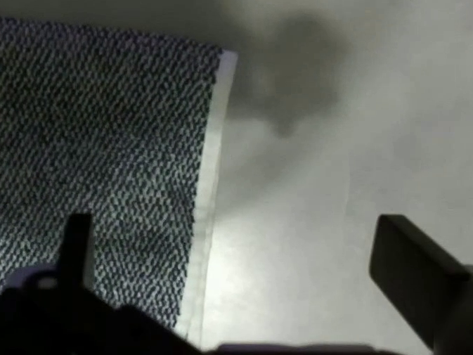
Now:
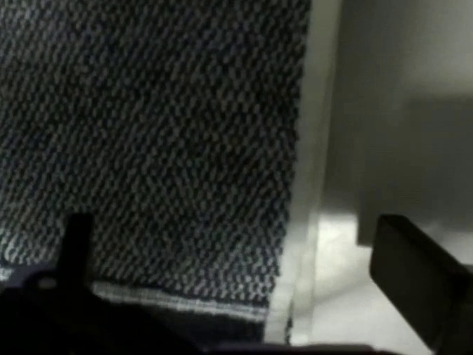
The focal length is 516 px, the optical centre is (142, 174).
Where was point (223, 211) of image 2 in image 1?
[143, 270]
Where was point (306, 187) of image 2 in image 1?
[199, 253]
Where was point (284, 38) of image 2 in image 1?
[187, 156]
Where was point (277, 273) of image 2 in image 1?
[178, 313]
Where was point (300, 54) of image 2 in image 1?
[197, 167]
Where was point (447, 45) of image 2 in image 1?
[285, 165]
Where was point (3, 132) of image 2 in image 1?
out of view
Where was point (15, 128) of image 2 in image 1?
out of view
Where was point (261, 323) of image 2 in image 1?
hidden
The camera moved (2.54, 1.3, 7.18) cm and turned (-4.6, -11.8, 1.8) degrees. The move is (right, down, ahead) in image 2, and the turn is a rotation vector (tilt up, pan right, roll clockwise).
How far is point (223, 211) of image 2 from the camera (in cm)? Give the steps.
In image 1: (143, 270)
Lens distortion: small
With the camera's turn undone = (143, 270) rotated by (4.6, 11.8, -1.8) degrees = (253, 227)
Parallax in x = 253 - 223 = 30 px
Pixels from centre = 253 - 142 = 111 px
Depth = (focal length * move right - pixels from centre * move ahead) / parallax = (516 * 2.54 - 111 * 7.18) / 30 = (1310.64 - 796.98) / 30 = 513.66 / 30 = 17.1 cm
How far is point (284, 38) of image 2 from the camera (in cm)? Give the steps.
In image 1: (187, 156)
Lens distortion: small
With the camera's turn undone = (187, 156) rotated by (4.6, 11.8, -1.8) degrees = (297, 109)
Parallax in y = 109 - 38 = 71 px
Pixels from centre = 109 - 174 = -65 px
Depth = (focal length * move down - pixels from centre * move ahead) / parallax = (516 * 1.3 - (-65) * 7.18) / 71 = (670.8 - (-466.7)) / 71 = 1137.5 / 71 = 16.0 cm
